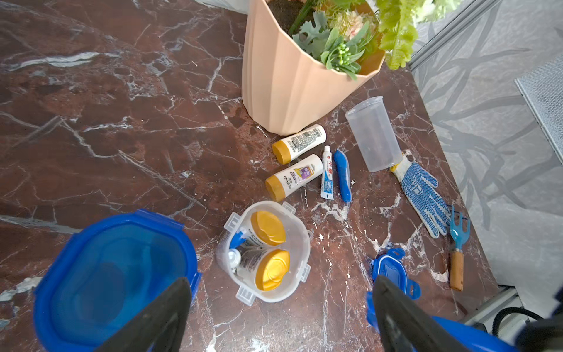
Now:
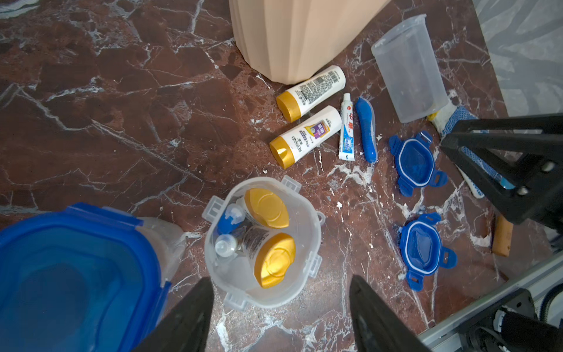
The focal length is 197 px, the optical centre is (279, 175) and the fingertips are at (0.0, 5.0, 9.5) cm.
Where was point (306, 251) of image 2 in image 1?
[298, 262]
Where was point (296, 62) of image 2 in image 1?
[290, 120]
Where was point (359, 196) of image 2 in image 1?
[338, 231]
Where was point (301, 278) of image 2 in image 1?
[294, 282]
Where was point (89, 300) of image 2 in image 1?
[144, 284]
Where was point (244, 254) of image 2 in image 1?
[244, 269]
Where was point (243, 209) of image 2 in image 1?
[248, 229]
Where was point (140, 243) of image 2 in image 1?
[185, 238]
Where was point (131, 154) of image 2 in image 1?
[147, 181]
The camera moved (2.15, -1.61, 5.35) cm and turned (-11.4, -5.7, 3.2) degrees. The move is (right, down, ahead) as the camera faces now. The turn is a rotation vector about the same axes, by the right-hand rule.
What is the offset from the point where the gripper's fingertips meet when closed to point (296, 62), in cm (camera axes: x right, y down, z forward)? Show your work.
Same point in image 1: (290, 120)
Lens distortion: small, but non-square pixels can throw off triangulation
Depth ≈ 24.9 cm
Right of the camera ≈ 2.2 cm
Down from the camera ≈ -13.3 cm
From the fingertips = (right, down, depth) − fingertips = (2.2, -13.3, 24.9) − (0.0, 5.0, 9.5) = (2.2, -18.3, 15.4) cm
Would closing now pinch that exact spot? no
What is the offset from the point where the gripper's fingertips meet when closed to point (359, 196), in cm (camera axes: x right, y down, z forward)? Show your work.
Same point in image 1: (338, 231)
Lens distortion: small
Without the rotation = (338, 231) rotated by (11.4, 5.7, -3.2) degrees = (360, 188)
Shift in y = 188 − 196 = -8 px, too small to triangulate
Depth ≈ 32.5 cm
Right of the camera ≈ 13.2 cm
Down from the camera ≈ 3.3 cm
From the fingertips = (right, down, depth) − fingertips = (13.2, 3.3, 32.5) − (0.0, 5.0, 9.5) = (13.2, -1.7, 23.0) cm
Would closing now pinch that exact spot? no
